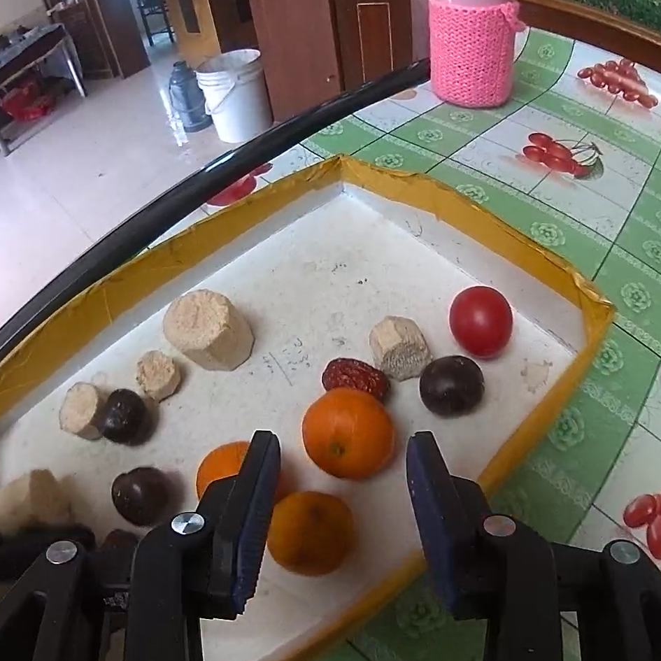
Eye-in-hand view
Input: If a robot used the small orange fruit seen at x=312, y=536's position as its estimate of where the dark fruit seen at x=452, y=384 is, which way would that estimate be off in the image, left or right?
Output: Left
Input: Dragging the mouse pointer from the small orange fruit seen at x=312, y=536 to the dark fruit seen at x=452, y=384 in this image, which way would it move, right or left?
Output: Right
